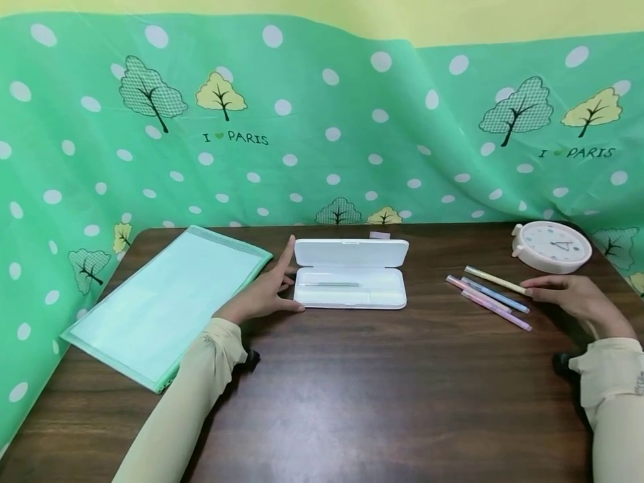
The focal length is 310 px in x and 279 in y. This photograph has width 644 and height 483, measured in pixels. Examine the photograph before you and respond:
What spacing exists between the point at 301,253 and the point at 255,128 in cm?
26.5

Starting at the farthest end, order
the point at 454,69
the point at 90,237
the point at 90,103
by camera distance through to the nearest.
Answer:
the point at 90,237
the point at 90,103
the point at 454,69

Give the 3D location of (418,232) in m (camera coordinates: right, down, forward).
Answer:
(0.212, -0.022, 0.690)

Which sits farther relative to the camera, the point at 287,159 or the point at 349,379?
the point at 287,159

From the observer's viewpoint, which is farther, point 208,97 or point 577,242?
point 577,242

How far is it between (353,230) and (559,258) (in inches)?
16.00

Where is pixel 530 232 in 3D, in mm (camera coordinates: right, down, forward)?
(431, -22, 652)

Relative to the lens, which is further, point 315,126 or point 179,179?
point 179,179

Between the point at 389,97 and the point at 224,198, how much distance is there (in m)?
0.389

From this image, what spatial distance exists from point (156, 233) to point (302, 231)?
0.343m

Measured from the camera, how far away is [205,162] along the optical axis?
579mm

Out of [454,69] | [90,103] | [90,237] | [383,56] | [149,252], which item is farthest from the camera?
[149,252]

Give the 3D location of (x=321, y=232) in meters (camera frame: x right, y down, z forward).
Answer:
(-0.001, -0.023, 0.747)

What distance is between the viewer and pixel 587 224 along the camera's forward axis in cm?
65.9

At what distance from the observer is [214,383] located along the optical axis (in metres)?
0.424

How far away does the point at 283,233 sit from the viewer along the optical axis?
0.728 m

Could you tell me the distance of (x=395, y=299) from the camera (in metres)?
0.564

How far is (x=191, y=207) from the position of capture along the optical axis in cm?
68.4

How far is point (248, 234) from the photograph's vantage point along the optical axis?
71.4cm

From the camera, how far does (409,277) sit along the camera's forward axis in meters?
0.599

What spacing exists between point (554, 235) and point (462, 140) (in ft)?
1.058

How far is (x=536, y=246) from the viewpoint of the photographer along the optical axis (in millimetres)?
623

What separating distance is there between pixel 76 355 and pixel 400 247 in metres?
0.591
